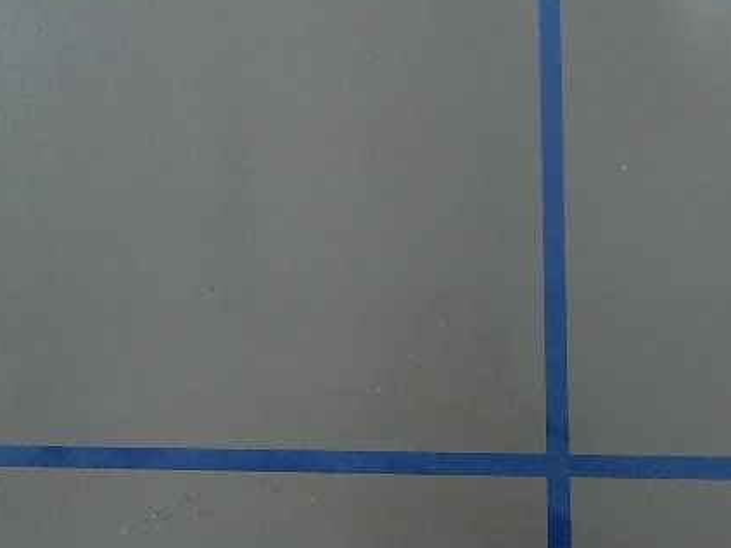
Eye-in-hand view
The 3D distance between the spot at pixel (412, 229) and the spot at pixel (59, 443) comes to 19.9 cm.
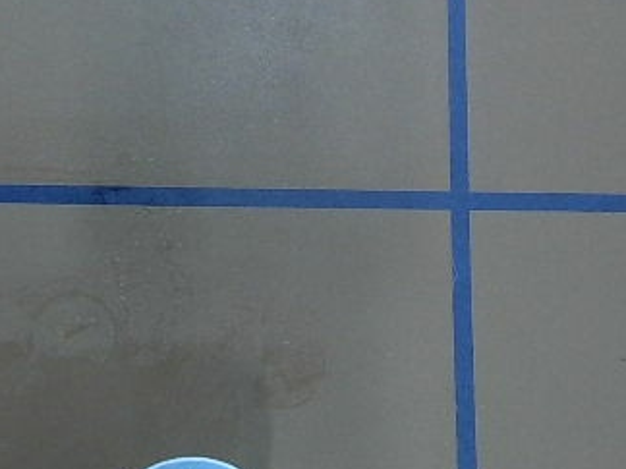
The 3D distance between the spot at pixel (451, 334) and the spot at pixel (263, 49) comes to 18.5 cm.
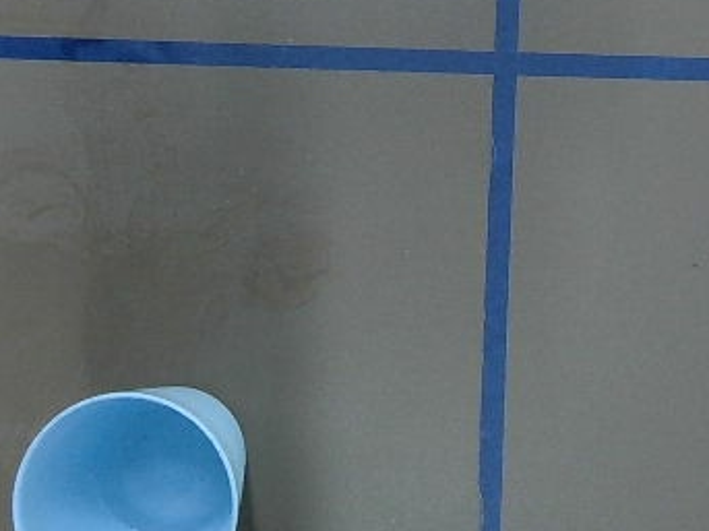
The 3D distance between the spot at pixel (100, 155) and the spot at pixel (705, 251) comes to 26.4 cm.
